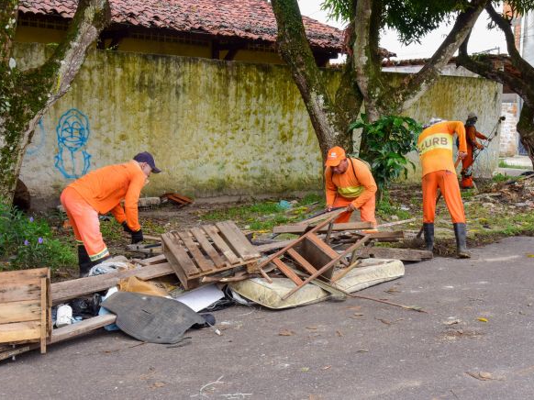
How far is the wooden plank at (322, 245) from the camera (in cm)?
609.8
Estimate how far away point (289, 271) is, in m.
5.957
